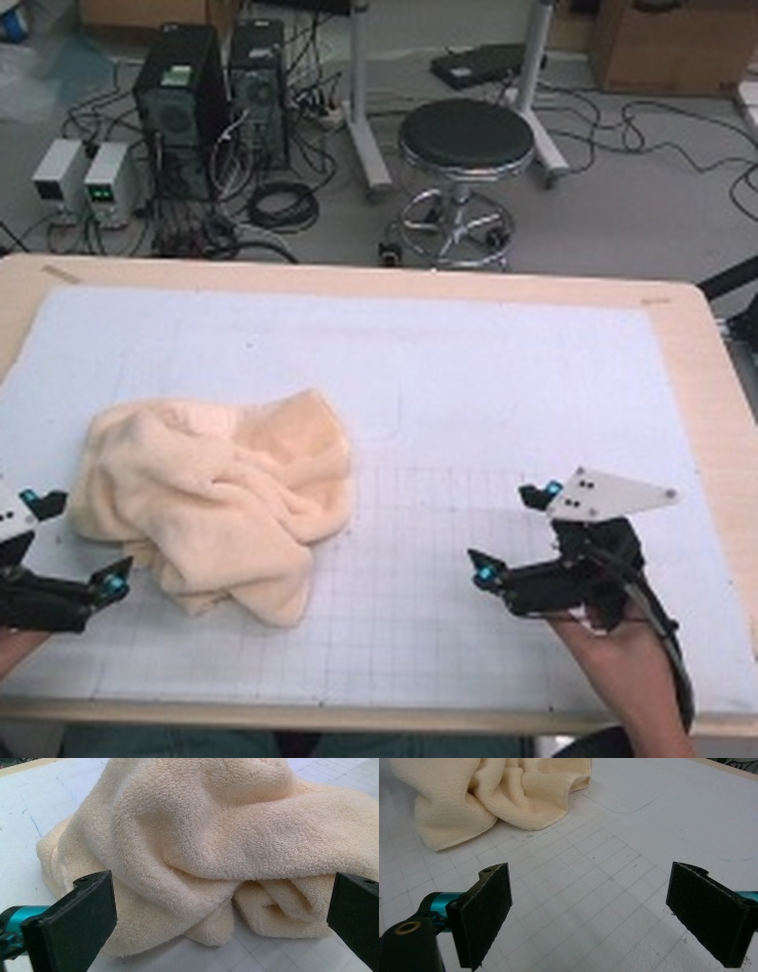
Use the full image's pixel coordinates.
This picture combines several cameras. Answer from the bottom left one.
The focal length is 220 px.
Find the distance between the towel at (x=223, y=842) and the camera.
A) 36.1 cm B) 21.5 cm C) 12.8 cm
C) 12.8 cm
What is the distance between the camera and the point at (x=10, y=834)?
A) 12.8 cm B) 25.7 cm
B) 25.7 cm
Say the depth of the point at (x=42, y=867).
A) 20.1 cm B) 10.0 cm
A) 20.1 cm
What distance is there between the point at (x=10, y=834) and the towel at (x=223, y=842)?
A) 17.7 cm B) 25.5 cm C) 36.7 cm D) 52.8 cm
B) 25.5 cm
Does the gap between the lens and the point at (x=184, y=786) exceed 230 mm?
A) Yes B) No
B) No
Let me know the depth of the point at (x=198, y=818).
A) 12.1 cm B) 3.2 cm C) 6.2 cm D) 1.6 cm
A) 12.1 cm
